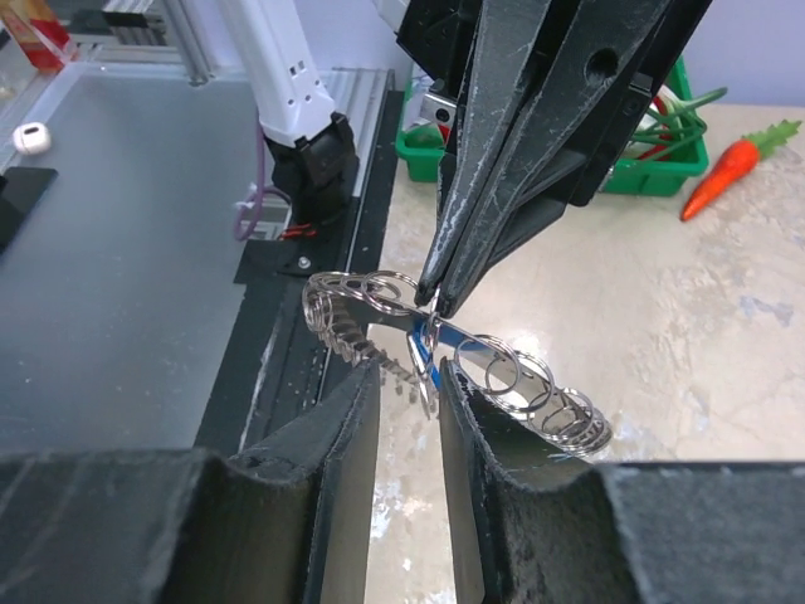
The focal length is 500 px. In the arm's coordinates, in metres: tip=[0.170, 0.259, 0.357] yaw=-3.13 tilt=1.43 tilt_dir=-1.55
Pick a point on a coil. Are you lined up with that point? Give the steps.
Coil: pixel (325, 296)
Spot straight below the gripper: (424, 529)
Offset right in the image ~ -0.034 m
Offset up in the image ~ 0.046 m
Image right, in the arm's axes = (cos(yaw), sin(yaw)) = (cos(-3.13), sin(-3.13)) = (-1.000, -0.012)
Image up, in the arm's axes = (-sin(yaw), cos(yaw)) = (0.012, -1.000)
Move = offset right * image right + offset up * image up = -0.034 * (-1.000, -0.012) + 0.046 * (0.012, -1.000) = (0.035, -0.046) m
Goal = tip + move = (0.170, 0.259) + (0.035, -0.046) = (0.205, 0.213) m
Length of the move = sqrt(0.035**2 + (-0.046)**2) = 0.058 m
Lined up (within 0.02 m)? 0.058 >= 0.02, so no
